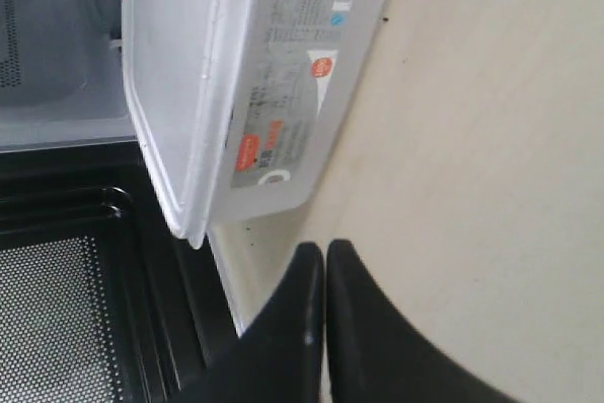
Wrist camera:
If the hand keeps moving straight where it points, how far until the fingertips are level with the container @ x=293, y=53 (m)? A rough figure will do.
The container @ x=293, y=53 is 0.07 m ahead.

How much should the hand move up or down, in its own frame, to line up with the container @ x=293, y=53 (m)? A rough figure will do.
It's 0.04 m up in the gripper's frame.

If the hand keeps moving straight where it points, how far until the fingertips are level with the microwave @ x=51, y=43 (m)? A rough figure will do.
The microwave @ x=51, y=43 is 0.33 m ahead.

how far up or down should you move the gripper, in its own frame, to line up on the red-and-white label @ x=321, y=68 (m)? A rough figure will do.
You'd move 0.04 m up.

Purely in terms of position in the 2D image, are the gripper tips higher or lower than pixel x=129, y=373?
The gripper tips are higher in the 2D image.

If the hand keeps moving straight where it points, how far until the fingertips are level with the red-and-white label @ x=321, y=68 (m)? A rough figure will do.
The red-and-white label @ x=321, y=68 is 0.08 m ahead.

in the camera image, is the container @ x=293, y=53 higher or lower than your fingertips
In the camera image, the container @ x=293, y=53 appears higher than the fingertips.

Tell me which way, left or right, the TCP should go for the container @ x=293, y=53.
Left, no doubt.

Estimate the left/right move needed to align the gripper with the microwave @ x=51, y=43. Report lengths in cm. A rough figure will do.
My estimate is 23 cm left.

